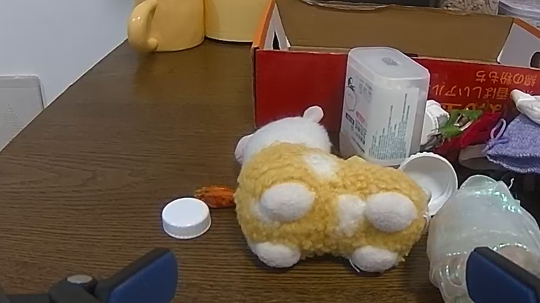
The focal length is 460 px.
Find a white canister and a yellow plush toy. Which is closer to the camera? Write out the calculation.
White canister: at (384, 114), depth ≈ 28.6 cm
Yellow plush toy: at (326, 208), depth ≈ 22.0 cm
Comparison: 22.0 < 28.6
Closer to the camera: yellow plush toy
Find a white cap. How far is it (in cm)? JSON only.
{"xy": [186, 217], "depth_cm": 25.8}
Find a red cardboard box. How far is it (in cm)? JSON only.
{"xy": [447, 90], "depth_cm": 36.2}
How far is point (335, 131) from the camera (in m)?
0.38
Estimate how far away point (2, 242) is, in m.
0.23
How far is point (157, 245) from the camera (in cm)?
24.8
